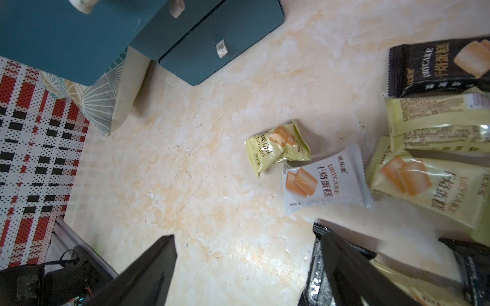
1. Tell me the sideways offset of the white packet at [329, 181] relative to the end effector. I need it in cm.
8.1 right
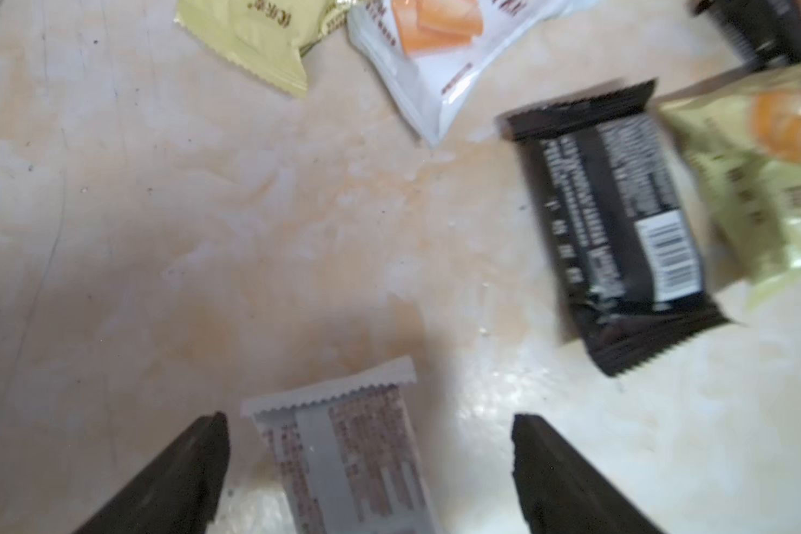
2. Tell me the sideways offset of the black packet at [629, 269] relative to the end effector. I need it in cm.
8.9 right
